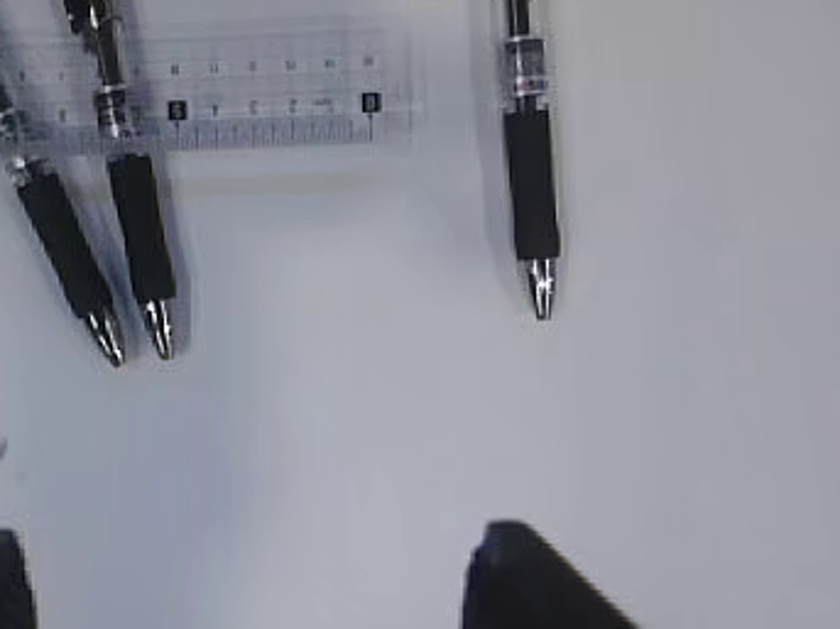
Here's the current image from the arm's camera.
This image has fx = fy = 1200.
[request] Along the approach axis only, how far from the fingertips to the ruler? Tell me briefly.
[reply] Looks like 0.208 metres.
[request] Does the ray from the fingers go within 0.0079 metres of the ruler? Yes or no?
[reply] No.
